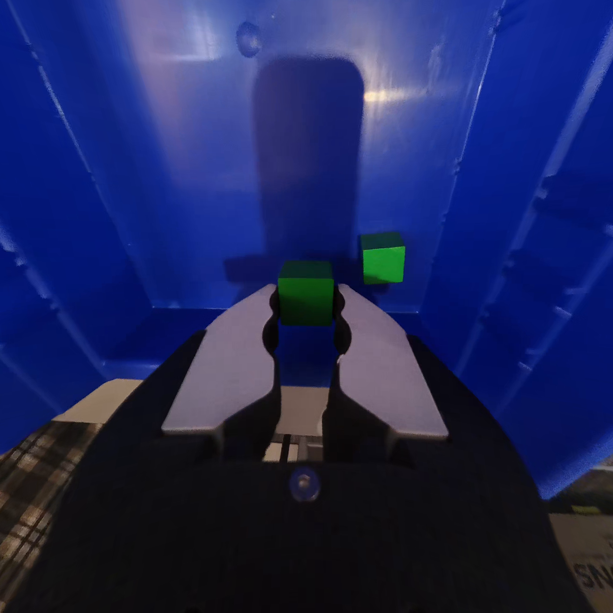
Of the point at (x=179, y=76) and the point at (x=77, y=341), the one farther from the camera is the point at (x=77, y=341).
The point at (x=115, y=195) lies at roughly 139 mm from the camera.
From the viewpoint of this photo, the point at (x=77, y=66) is 108 mm away.
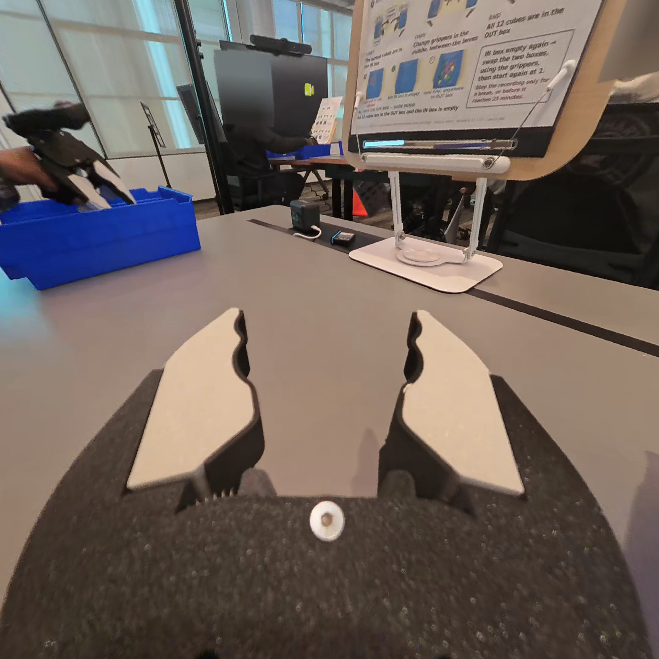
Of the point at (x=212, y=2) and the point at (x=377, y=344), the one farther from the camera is the point at (x=212, y=2).
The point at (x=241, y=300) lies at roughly 394 mm from the camera.
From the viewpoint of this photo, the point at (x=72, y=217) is 421 mm away.
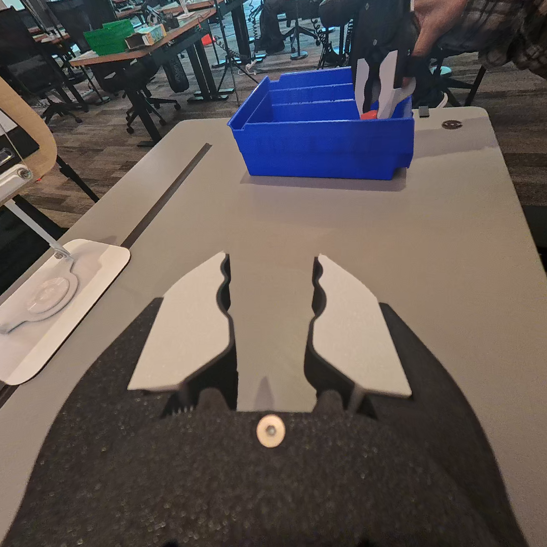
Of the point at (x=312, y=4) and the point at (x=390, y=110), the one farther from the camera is the point at (x=312, y=4).
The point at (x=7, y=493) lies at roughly 226 mm from the camera.
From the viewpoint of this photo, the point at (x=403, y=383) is 63 mm away.
